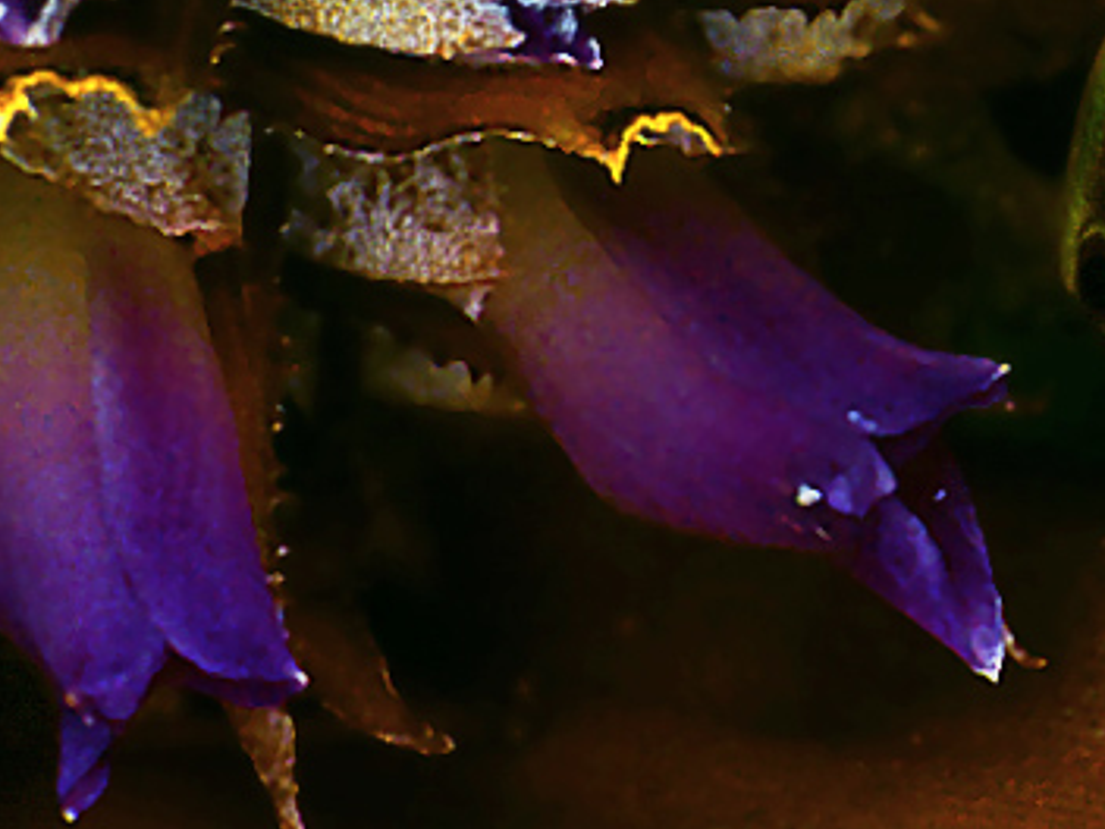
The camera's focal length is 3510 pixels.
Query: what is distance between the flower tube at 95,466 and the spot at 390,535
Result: About 2.5 centimetres.
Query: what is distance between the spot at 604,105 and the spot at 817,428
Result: About 1.3 centimetres.
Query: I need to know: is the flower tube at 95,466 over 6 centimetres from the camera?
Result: Yes.
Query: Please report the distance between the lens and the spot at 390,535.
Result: About 13.4 centimetres.
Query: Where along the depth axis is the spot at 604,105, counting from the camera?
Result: About 11.0 centimetres.
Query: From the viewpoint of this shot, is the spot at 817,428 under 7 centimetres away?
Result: No.
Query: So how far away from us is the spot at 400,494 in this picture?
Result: About 13.5 centimetres.
